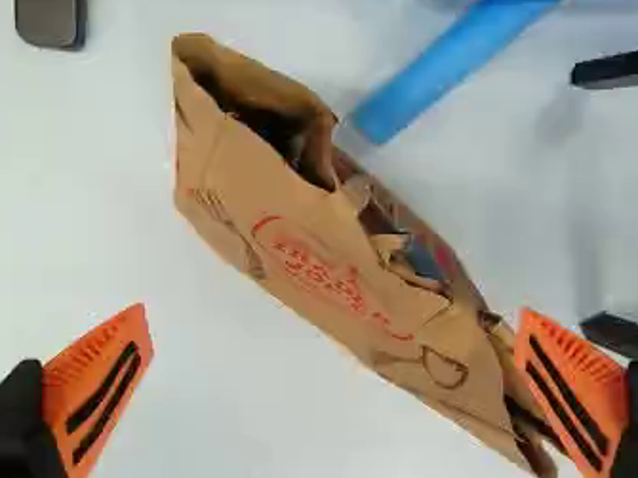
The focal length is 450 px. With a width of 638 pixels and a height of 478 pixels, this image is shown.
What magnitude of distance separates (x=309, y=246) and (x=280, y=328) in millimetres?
267

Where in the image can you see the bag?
(319, 252)

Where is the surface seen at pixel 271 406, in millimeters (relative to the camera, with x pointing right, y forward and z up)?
(-63, 627, -224)

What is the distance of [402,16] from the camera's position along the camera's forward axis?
55.2 centimetres

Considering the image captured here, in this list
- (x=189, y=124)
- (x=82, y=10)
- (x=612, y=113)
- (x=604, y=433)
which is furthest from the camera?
(x=612, y=113)

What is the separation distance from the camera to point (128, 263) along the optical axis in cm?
57.8

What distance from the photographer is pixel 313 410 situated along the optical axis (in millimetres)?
633

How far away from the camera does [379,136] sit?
1.774ft

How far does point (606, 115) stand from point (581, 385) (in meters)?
0.597

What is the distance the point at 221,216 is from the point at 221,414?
0.333 m

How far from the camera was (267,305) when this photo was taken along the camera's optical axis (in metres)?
0.601

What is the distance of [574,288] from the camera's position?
0.633m

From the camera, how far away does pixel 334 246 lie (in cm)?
32.5

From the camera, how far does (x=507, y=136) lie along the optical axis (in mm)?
594

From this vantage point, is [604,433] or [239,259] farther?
[239,259]

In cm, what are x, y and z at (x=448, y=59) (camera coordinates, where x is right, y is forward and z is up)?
(14.0, 48.4, 19.4)

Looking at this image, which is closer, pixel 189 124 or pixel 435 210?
pixel 189 124

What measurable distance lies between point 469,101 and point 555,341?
494 mm
